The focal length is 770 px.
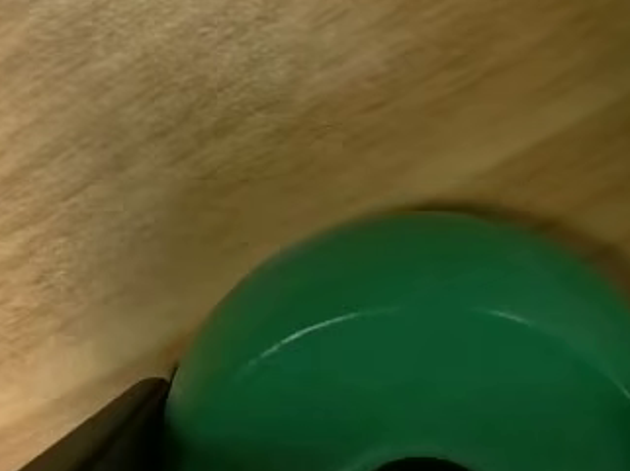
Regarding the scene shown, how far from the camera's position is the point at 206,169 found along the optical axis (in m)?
0.09

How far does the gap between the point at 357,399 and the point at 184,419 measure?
18mm

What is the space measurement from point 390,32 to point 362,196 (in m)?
0.02

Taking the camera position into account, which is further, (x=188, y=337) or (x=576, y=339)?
(x=188, y=337)

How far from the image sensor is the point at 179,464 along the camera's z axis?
3.17 inches

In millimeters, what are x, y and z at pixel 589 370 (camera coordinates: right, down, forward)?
(26, 13, 71)

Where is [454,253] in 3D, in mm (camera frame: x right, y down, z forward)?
(14, 2, 75)

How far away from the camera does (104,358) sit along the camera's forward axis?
10.1cm

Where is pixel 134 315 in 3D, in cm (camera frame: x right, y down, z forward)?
(-2.2, 0.9, 9.8)

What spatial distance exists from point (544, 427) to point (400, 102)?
0.121 feet

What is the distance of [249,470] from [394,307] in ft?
0.07

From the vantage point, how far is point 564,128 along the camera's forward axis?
0.271ft

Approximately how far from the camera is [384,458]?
75 millimetres

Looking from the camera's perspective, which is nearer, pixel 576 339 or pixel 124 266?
pixel 576 339

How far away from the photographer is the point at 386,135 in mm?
86

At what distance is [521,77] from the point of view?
0.266 ft

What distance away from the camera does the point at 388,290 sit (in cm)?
7.2

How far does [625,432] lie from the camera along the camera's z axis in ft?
0.24

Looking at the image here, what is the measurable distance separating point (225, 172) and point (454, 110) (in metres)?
0.03

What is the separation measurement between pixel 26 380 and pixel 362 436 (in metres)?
0.05
